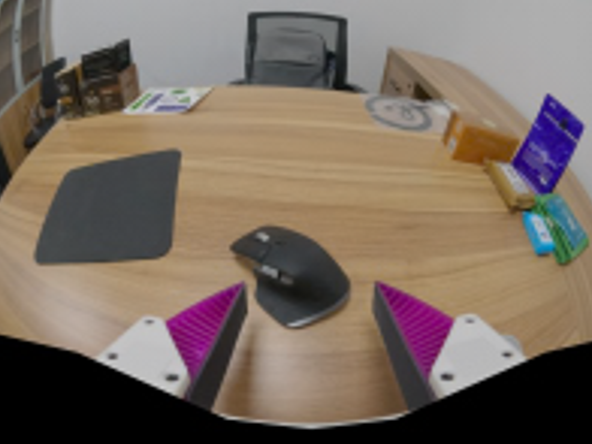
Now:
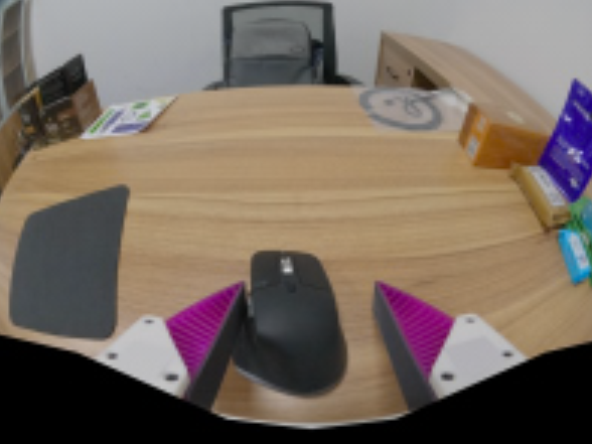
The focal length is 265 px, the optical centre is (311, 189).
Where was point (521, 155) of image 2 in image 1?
[493, 153]
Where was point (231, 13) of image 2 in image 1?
[255, 19]
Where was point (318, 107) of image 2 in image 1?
[332, 107]
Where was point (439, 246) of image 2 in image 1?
[419, 206]
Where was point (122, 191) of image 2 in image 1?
[174, 154]
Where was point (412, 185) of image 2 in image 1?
[401, 166]
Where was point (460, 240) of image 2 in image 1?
[435, 205]
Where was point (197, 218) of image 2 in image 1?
[243, 174]
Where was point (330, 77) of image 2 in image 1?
[340, 84]
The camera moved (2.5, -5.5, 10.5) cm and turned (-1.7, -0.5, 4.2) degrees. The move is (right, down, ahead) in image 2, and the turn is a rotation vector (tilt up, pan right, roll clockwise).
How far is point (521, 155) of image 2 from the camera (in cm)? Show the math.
In image 1: (493, 153)
Lens distortion: too large to triangulate
Estimated depth ≈ 31.7 cm
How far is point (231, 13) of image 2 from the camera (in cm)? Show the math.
In image 1: (255, 19)
Lens distortion: too large to triangulate
Estimated depth ≈ 79.8 cm
